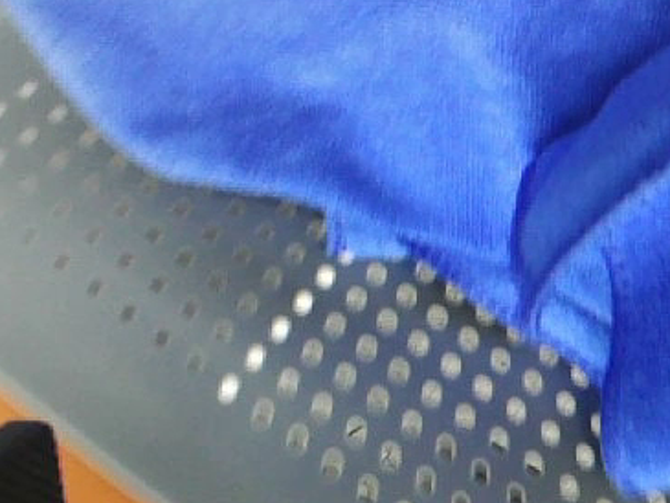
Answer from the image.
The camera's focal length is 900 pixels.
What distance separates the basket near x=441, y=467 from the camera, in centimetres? 21.8
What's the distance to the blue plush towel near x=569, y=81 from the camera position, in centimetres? 19.0
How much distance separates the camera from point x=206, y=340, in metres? 0.224
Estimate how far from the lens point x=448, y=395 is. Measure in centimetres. 22.7
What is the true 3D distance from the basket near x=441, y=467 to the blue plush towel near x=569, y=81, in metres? 0.096
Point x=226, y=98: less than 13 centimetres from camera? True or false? false
